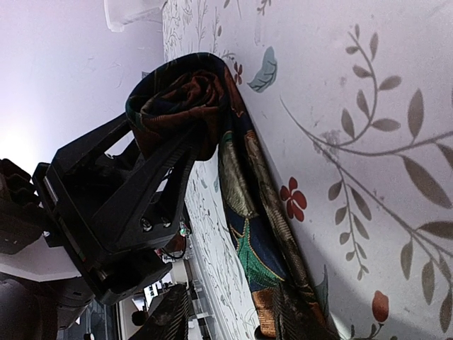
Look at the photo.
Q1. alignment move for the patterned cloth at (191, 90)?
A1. 21 millimeters left, then 72 millimeters up

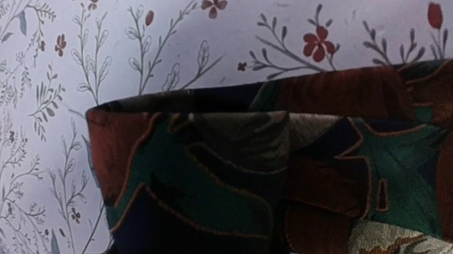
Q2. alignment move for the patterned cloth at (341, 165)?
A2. 46 millimeters right, then 27 millimeters up

